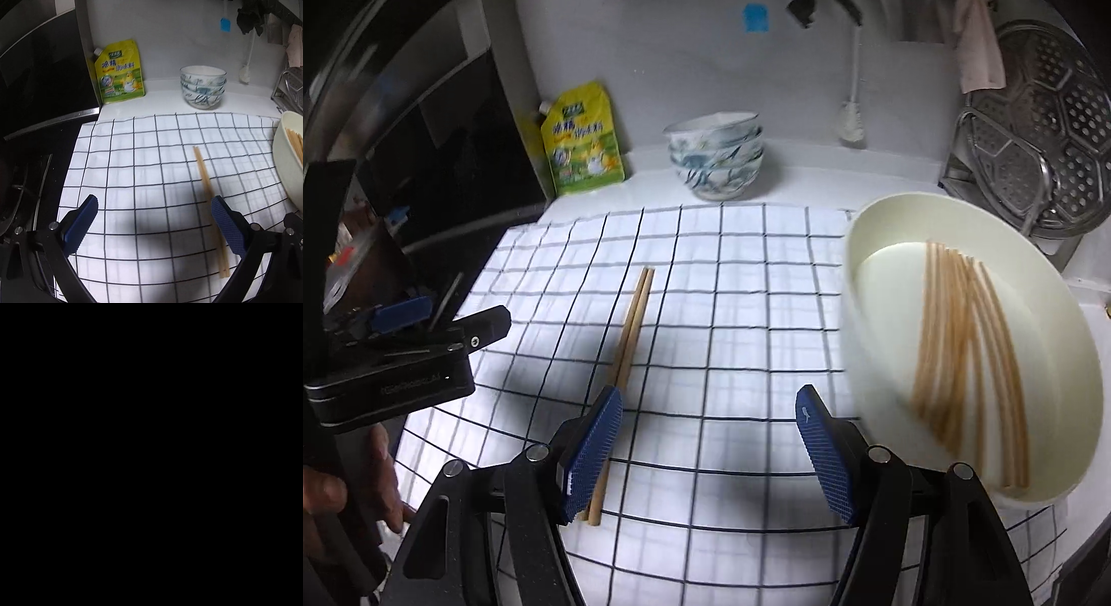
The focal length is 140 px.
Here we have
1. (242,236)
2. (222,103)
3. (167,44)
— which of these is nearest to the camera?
(242,236)

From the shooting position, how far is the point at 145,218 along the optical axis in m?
0.191

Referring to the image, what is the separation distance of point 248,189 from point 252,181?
0.076ft

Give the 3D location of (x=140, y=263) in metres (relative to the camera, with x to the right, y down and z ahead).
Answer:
(-0.015, 0.149, 0.149)

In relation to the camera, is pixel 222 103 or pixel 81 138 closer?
pixel 81 138

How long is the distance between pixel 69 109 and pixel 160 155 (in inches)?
11.66

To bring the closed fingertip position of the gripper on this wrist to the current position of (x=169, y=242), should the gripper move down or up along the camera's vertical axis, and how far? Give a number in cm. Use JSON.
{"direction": "down", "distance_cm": 8.6}

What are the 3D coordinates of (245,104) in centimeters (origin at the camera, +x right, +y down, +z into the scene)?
(30.1, -15.4, 37.3)

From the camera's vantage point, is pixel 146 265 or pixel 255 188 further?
pixel 255 188

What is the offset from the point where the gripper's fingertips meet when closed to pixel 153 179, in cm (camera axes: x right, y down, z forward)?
(0.1, 0.7, 10.1)

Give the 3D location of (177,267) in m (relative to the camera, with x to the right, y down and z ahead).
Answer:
(0.034, 0.155, 0.142)

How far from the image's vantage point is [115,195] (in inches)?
8.43

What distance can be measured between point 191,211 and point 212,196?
1.72 inches

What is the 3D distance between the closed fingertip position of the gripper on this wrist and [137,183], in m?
0.101

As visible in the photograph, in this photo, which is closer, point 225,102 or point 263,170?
point 263,170

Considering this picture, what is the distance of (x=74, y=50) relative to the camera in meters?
0.228

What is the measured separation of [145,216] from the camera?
193 millimetres

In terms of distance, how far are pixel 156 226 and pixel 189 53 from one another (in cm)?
42.9

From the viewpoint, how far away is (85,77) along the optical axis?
0.290 m

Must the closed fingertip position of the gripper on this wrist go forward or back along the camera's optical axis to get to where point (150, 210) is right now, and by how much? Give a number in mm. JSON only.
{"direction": "forward", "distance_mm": 69}

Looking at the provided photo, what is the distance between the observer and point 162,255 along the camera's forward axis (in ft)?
0.507

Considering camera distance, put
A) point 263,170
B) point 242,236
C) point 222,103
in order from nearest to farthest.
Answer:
point 242,236, point 263,170, point 222,103

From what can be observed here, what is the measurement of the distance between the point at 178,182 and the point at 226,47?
0.418 metres

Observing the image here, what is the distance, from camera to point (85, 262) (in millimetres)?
144

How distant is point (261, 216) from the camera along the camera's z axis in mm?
170

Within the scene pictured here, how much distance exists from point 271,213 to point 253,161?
114mm

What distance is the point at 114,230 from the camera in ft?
0.589
